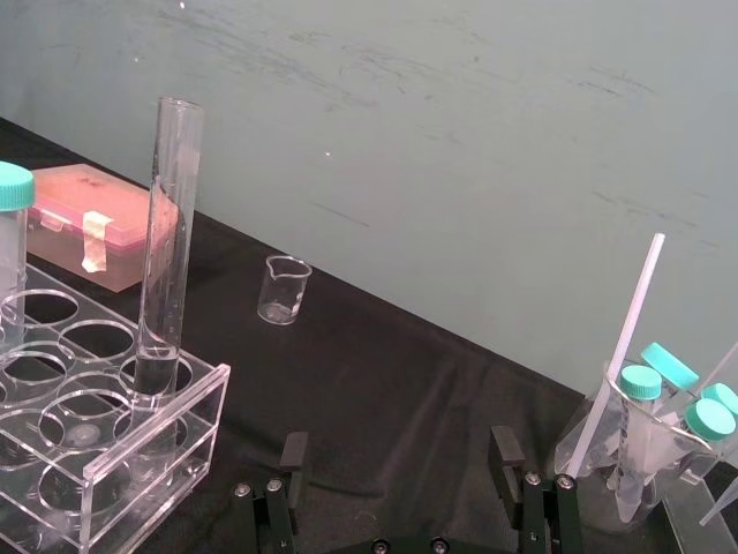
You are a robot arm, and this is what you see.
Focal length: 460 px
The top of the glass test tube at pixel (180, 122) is 182 mm above the table.
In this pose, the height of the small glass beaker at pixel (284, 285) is 50 mm.
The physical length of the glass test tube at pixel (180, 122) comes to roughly 134 mm.
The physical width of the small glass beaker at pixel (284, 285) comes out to 35 mm.
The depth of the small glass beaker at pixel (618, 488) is 295 mm.
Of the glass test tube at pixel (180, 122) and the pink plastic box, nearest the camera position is the glass test tube.
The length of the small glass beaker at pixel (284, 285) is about 59 mm.
